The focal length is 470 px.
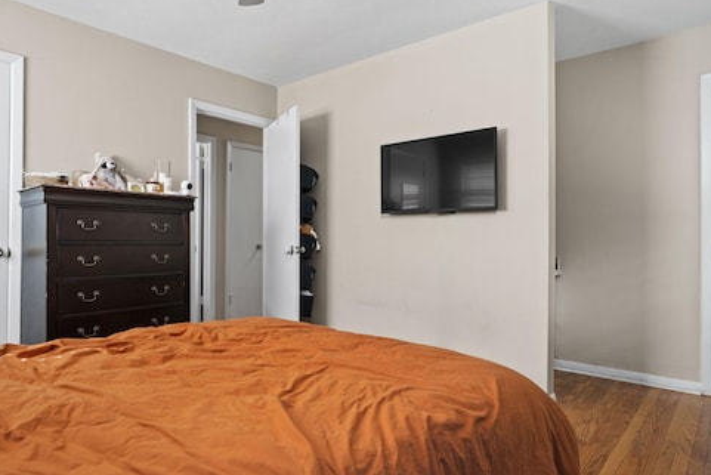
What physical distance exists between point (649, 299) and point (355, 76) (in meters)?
2.79

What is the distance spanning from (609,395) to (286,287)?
7.92 ft

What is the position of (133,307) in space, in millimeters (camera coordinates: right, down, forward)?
(-1299, 405, 2752)

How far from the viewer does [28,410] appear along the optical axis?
1.00m

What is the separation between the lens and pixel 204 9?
9.54ft

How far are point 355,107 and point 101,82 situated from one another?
187 cm

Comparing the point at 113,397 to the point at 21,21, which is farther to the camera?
the point at 21,21

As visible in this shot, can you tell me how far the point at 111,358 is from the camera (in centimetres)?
143

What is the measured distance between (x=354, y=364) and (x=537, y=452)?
0.53 m

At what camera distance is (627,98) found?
3.46m

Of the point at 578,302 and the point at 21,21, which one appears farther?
the point at 578,302

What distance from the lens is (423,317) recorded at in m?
3.48

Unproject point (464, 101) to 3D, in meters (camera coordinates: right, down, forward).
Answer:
(0.76, -0.95, 3.25)

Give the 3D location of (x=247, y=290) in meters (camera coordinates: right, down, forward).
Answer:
(-1.16, 0.57, 5.03)

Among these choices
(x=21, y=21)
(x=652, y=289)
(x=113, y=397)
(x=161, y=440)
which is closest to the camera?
(x=161, y=440)

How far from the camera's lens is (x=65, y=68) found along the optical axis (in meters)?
2.98

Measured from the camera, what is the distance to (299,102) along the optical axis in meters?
4.29

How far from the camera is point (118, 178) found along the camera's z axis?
2.99 metres

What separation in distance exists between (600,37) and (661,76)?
1.64ft

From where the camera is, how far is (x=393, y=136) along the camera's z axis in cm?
362

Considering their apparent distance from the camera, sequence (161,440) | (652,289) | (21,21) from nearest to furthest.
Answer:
(161,440) < (21,21) < (652,289)

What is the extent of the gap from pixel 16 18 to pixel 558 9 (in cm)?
332
